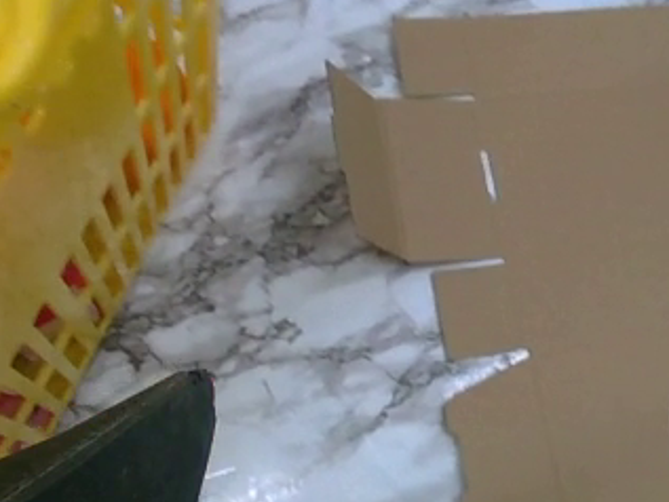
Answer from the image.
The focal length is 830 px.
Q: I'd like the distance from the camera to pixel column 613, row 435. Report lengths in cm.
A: It's about 38.5 cm away.
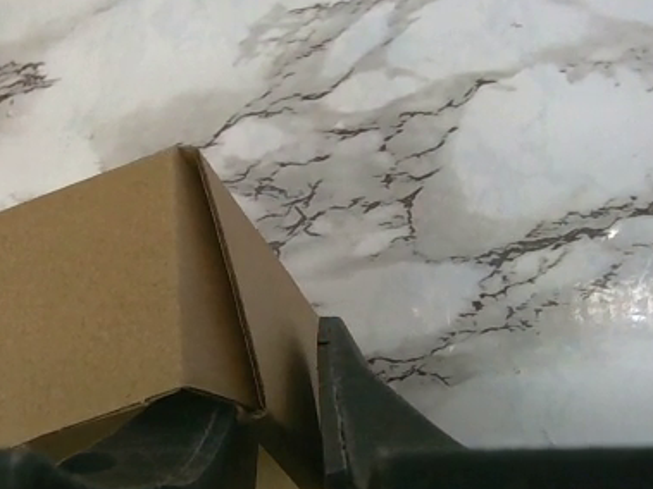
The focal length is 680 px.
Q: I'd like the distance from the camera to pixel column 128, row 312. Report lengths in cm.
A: It's about 10.6 cm away.
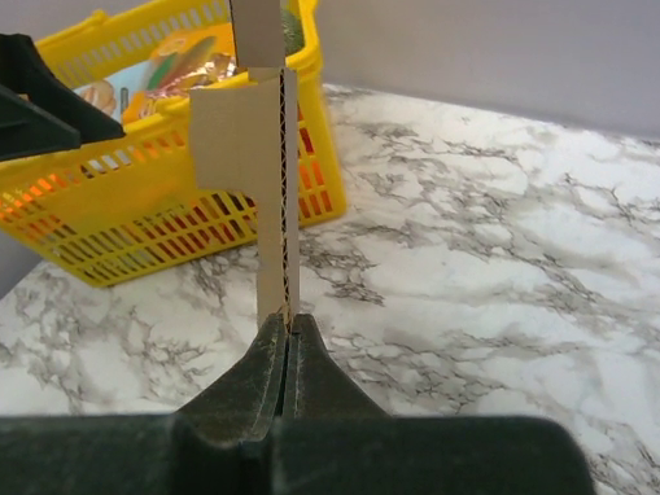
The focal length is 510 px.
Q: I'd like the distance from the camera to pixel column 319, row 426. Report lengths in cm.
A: It's about 3.4 cm away.
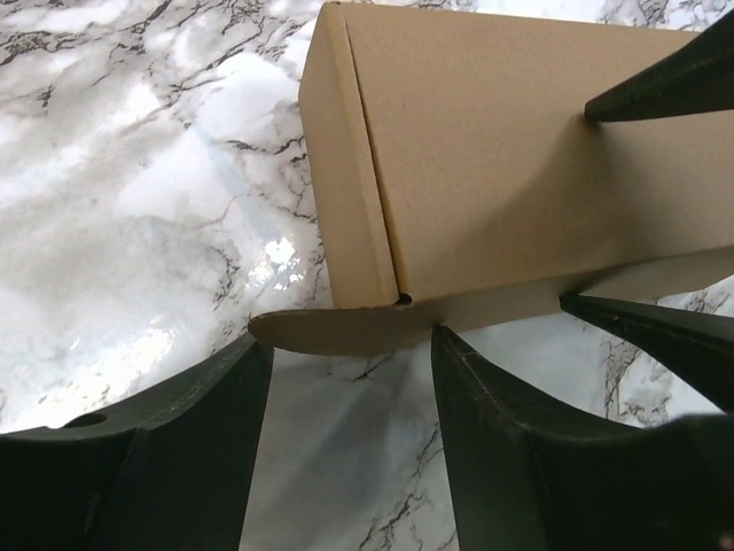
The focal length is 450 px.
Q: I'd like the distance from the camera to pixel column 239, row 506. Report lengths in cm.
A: It's about 11.2 cm away.
